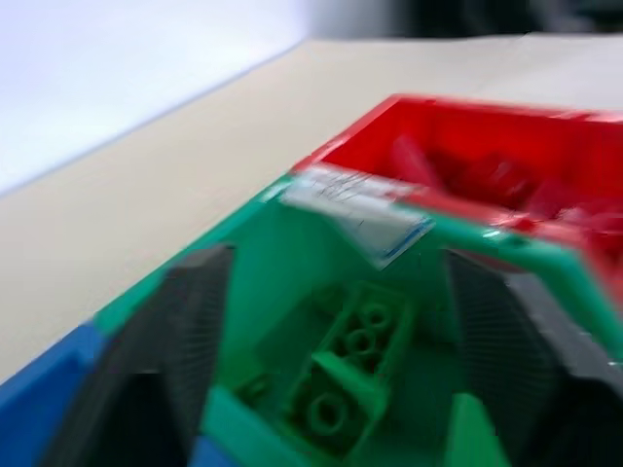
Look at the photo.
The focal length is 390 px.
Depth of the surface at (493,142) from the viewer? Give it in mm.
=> 246 mm from the camera.
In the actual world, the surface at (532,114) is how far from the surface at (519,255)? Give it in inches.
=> I'd say 5 in.
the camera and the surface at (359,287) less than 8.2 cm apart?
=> nope
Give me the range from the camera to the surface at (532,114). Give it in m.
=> Its depth is about 0.23 m.
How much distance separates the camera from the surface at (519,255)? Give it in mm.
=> It's 140 mm away.
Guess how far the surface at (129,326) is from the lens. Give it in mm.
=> Roughly 65 mm from the viewpoint.
